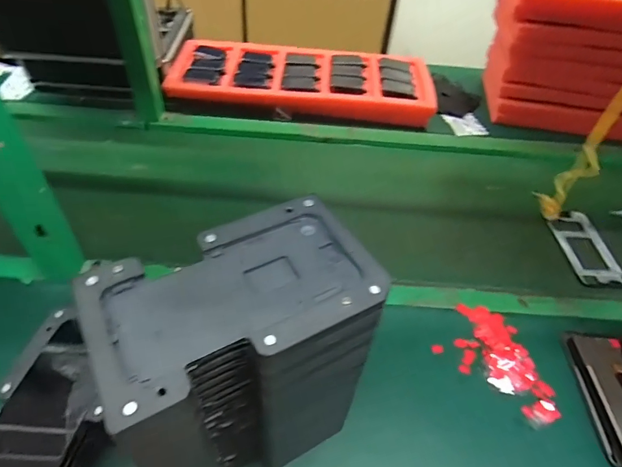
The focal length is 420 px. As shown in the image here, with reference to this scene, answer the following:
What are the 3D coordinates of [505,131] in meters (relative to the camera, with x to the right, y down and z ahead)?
(0.425, -0.223, 0.922)

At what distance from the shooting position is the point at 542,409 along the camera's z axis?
480 millimetres

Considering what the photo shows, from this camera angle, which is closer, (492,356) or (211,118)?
(492,356)

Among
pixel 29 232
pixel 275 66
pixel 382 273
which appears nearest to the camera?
pixel 382 273

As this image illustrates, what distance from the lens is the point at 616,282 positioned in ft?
2.113

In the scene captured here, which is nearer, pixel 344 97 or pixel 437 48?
pixel 344 97

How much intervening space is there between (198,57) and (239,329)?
81.8 cm

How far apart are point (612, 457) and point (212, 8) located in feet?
6.009

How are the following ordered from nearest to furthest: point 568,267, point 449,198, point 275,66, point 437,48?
point 568,267
point 449,198
point 275,66
point 437,48

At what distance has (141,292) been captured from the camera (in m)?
0.268

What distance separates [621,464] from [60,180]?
772 millimetres

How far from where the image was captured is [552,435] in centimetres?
46.5

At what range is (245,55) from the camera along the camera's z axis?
93.3cm

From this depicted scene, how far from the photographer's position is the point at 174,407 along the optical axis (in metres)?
0.222

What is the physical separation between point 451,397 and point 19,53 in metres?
0.996

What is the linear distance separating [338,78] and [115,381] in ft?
2.644

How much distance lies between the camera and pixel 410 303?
0.577 metres

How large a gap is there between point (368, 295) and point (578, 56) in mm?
727

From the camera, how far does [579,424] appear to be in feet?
1.565

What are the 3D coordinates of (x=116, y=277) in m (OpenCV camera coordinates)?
(-0.128, 0.029, 0.271)

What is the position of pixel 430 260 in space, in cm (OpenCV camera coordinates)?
(22.3, 5.1, 78.4)

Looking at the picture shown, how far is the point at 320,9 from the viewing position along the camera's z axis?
1.746 metres

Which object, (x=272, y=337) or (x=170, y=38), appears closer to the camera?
(x=272, y=337)
